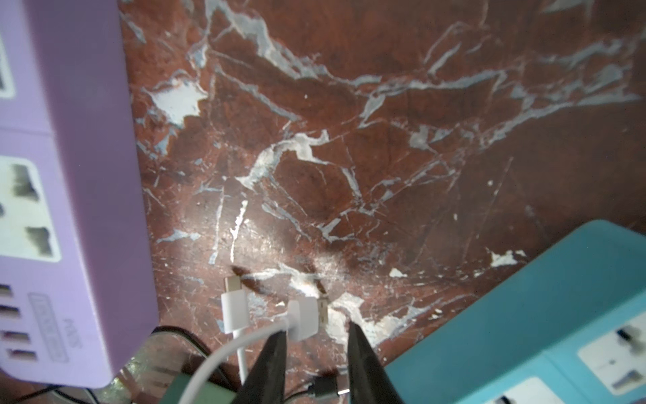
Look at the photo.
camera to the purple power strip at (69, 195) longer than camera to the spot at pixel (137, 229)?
No.
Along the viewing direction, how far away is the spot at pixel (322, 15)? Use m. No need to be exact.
0.08m.
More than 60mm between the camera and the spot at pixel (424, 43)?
Yes.
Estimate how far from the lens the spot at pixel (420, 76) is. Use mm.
It's roughly 85mm from the lens.
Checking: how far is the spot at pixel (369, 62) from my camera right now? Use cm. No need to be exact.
Around 8cm.
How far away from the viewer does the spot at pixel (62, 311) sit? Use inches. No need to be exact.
About 3in.
